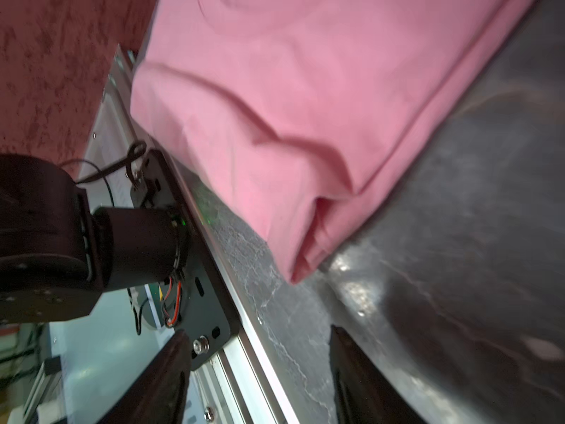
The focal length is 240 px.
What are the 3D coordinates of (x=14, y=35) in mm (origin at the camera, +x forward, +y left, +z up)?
(253, 331, 204)

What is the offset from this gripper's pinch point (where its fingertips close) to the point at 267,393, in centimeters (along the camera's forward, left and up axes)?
(5.9, 0.0, -5.9)

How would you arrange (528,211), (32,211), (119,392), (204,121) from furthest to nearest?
(119,392)
(204,121)
(32,211)
(528,211)

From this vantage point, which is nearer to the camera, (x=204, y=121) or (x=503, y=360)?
(x=503, y=360)

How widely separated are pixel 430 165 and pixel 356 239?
4.4 centimetres

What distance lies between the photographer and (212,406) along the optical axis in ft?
0.591

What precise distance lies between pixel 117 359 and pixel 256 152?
0.325 meters

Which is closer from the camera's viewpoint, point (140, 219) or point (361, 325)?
point (361, 325)

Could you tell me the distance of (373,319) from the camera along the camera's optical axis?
12.1cm

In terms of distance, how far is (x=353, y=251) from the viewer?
127mm

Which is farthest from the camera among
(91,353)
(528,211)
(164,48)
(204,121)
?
(91,353)

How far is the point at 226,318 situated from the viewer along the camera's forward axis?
16.4cm

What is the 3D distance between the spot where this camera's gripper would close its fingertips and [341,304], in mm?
53

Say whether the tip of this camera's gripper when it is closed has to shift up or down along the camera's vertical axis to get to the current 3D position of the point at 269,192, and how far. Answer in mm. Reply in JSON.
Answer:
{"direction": "up", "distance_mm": 59}

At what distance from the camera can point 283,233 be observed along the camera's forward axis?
0.117 meters

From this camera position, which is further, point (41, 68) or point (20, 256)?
point (41, 68)

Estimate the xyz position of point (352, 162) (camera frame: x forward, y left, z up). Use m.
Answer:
(0.110, -0.030, 0.021)

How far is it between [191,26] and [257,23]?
0.270 feet

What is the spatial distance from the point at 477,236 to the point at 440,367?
0.170ft

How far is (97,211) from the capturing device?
0.541ft

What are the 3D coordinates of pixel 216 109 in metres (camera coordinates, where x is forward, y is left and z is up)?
(0.156, 0.045, 0.065)

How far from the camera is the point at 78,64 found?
309mm

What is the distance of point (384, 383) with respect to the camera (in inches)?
2.93

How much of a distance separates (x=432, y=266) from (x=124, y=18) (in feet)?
1.447

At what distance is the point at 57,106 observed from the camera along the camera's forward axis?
0.330 meters

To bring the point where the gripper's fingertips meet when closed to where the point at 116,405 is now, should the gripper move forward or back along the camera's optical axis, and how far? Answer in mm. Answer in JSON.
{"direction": "back", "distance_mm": 38}

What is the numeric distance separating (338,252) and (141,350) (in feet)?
0.823
